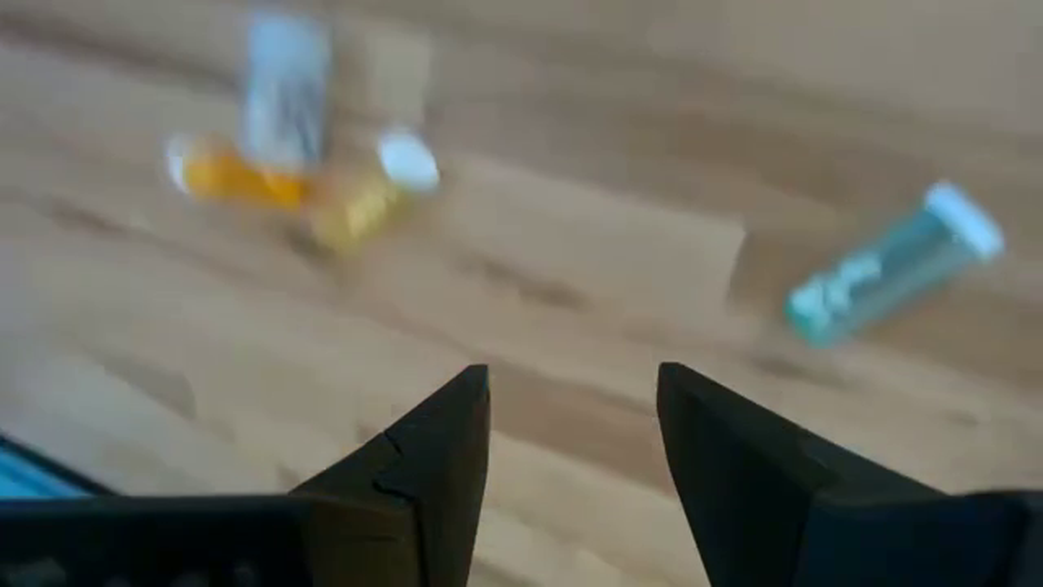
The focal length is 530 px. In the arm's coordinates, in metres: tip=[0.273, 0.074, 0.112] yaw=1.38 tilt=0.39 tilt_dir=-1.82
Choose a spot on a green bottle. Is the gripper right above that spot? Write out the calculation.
Green bottle: at (895, 260)
Going straight down, the gripper lands at: (673, 248)
Error right in the image ≈ 0.077 m
Error up in the image ≈ 0.005 m (measured parallel to the ground, though from here the point appears below the landing spot)
Image right, in the arm's axes = (cos(yaw), sin(yaw)) = (cos(1.38), sin(1.38)) = (0.190, 0.982)
Image up, in the arm's axes = (-sin(yaw), cos(yaw)) = (-0.982, 0.190)
Move = error right × image right + error up × image up = 0.077 × (0.190, 0.982) + 0.005 × (-0.982, 0.190) = (0.010, 0.077) m
Goal = tip + move = (0.273, 0.074) + (0.010, 0.077) = (0.283, 0.151) m
Length of the move = √(0.010² + 0.077²) = 0.078 m
Lined up (within 0.02 m)? 0.078 ≥ 0.02, so no
